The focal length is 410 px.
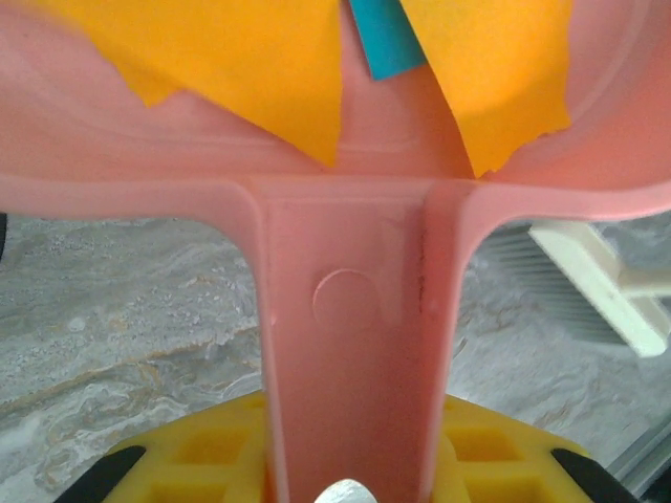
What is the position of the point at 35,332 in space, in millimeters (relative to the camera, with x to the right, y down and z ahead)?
(-217, 57, 289)

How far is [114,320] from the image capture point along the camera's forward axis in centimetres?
30.6

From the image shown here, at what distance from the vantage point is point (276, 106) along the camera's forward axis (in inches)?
3.14

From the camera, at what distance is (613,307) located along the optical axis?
12.62 inches

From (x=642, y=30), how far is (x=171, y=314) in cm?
32.0

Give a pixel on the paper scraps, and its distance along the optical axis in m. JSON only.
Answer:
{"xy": [241, 63], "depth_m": 0.078}

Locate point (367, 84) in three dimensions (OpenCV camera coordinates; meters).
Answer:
(0.005, -0.033, 0.081)

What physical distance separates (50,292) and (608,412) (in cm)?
54.3

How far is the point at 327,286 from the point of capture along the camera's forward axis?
55 millimetres

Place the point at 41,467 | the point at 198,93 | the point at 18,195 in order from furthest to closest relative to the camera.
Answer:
the point at 41,467, the point at 198,93, the point at 18,195

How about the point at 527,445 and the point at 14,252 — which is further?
the point at 14,252

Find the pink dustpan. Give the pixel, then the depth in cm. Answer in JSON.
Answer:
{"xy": [346, 314], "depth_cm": 5.6}

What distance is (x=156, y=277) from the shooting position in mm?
319

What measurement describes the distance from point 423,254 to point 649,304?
353 millimetres

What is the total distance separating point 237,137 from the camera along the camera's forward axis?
0.268ft

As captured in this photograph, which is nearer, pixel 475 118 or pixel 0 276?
pixel 475 118

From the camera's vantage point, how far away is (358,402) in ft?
0.196

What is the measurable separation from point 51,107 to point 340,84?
54 millimetres

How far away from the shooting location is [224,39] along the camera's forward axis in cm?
7.6
